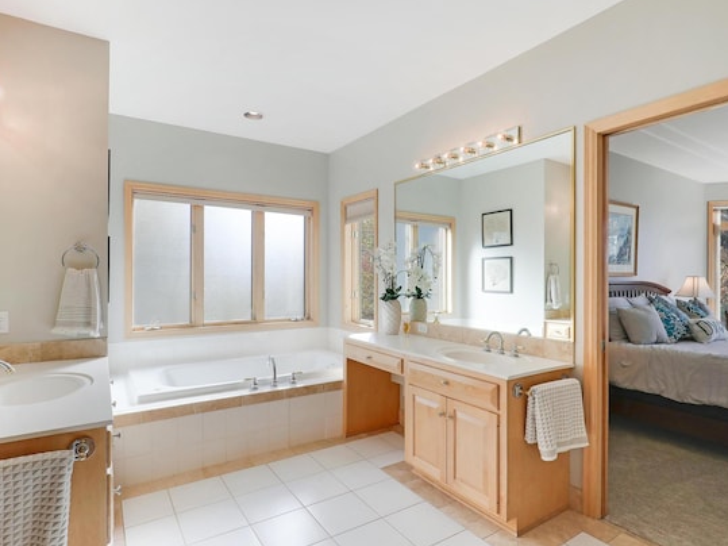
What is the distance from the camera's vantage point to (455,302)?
3.00m

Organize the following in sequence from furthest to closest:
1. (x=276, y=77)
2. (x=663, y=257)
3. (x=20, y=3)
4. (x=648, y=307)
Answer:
(x=663, y=257)
(x=648, y=307)
(x=276, y=77)
(x=20, y=3)

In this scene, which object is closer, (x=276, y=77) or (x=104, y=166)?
(x=104, y=166)

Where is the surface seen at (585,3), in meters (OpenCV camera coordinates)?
(1.09, -1.33, 1.99)

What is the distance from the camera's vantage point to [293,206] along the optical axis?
4.24 m

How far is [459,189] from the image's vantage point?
116 inches

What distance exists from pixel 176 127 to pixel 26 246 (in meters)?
1.85

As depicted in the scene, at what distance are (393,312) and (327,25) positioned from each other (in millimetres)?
2092

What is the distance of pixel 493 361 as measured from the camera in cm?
235

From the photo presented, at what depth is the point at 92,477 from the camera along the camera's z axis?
1.24m

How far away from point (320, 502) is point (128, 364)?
211 centimetres

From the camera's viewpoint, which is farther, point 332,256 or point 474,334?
point 332,256

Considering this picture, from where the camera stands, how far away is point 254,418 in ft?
9.50

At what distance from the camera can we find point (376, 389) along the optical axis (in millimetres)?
3399

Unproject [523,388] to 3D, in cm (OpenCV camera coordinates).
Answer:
(81, 58, 204)

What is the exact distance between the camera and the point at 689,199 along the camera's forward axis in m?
4.58

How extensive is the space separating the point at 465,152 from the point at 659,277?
3.14m

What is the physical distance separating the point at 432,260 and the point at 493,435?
1.50m

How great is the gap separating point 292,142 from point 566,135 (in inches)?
104

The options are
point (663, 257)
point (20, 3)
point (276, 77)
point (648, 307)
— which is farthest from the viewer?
point (663, 257)

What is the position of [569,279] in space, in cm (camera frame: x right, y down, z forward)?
(114, 3, 224)

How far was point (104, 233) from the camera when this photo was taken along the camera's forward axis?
2315 mm

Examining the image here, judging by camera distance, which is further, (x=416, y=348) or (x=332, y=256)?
(x=332, y=256)
